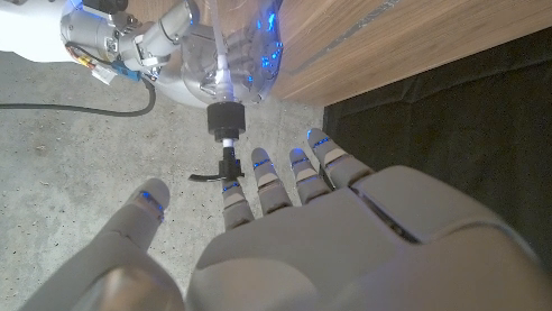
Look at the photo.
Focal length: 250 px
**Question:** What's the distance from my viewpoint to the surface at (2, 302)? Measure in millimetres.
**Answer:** 700 mm

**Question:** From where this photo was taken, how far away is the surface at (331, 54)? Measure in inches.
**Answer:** 21.9 in

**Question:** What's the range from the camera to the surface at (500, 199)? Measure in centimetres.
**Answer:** 45.8 cm

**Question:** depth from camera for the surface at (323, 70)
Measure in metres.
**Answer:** 0.638 m

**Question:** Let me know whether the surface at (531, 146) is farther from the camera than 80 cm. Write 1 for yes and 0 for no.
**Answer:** 0

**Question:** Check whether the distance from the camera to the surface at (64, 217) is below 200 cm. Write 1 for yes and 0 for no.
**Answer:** 1

